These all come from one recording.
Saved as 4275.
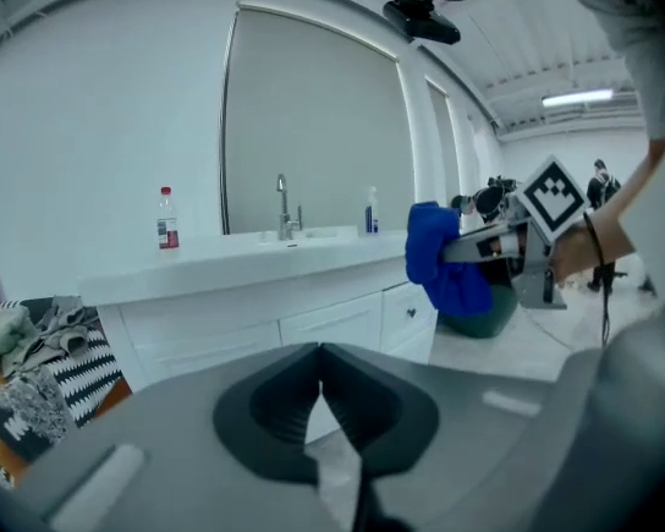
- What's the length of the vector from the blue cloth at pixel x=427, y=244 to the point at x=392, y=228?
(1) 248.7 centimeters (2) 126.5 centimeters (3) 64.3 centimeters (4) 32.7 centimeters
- 2
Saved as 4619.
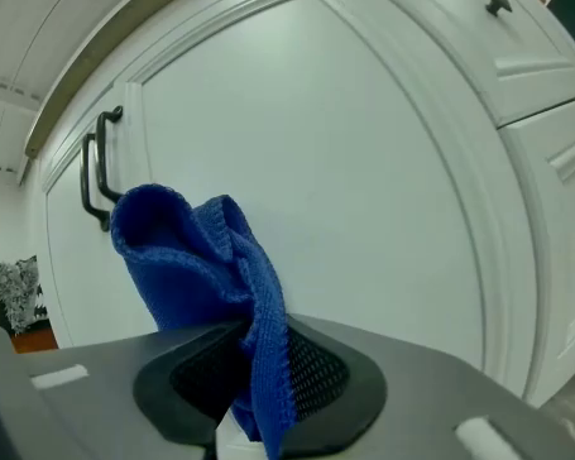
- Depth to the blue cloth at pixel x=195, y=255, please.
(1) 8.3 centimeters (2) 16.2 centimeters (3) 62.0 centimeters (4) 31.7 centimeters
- 1
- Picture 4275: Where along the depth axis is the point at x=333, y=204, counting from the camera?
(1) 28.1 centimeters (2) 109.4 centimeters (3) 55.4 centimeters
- 2
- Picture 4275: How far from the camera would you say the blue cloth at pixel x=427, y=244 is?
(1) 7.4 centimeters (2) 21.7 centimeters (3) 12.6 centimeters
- 2
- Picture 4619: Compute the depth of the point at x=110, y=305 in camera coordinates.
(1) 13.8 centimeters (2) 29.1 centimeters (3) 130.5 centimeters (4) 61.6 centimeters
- 1
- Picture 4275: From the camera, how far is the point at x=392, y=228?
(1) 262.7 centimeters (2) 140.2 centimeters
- 2
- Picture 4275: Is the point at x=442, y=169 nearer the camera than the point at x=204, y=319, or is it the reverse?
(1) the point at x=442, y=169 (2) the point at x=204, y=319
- 2
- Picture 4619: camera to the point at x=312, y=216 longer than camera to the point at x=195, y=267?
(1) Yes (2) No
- 1
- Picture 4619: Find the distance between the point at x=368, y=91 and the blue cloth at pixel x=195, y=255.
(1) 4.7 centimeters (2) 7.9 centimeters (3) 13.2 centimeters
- 3
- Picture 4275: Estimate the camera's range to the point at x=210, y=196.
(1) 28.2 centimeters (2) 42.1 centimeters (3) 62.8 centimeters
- 3
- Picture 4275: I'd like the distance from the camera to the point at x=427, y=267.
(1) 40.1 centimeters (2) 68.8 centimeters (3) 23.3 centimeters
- 3
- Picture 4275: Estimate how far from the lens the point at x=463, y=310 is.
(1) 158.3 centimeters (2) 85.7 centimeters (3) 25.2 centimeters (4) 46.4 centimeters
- 3
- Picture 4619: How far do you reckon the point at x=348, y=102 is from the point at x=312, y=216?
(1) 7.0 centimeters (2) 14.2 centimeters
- 1
